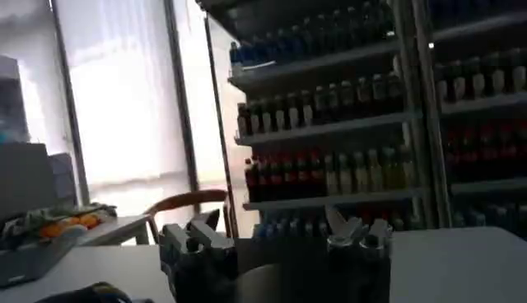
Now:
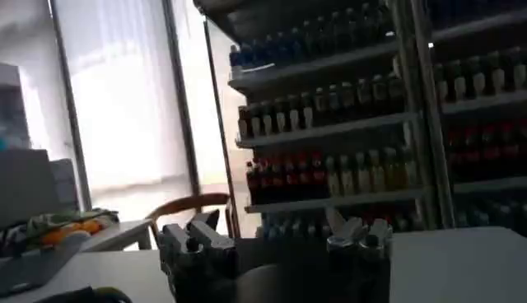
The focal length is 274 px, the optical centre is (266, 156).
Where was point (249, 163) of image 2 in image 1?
[247, 160]
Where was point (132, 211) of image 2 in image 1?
[131, 205]
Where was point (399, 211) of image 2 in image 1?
[396, 210]
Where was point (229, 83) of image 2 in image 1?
[229, 80]
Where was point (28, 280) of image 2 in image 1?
[25, 273]
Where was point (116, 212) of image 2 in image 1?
[114, 207]
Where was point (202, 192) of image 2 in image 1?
[200, 188]
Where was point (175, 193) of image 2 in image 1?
[174, 189]
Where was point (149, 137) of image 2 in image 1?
[148, 132]
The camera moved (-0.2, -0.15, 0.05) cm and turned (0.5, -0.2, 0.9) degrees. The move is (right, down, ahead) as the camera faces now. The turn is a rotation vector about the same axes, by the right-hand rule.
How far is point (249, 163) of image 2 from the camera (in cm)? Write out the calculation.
Same point in image 1: (247, 160)
Lens distortion: small
Without the rotation = (247, 160) rotated by (-0.5, 0.2, -0.9) degrees = (248, 163)
Parallax in x = 248 − 249 = -1 px, too small to triangulate
Depth ≈ 154.6 cm
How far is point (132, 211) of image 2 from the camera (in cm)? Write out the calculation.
Same point in image 1: (131, 205)
Lens distortion: small
Without the rotation = (131, 205) rotated by (-0.5, 0.2, -0.9) degrees = (133, 209)
Parallax in y = 209 − 211 = -2 px, too small to triangulate
Depth ≈ 250.3 cm
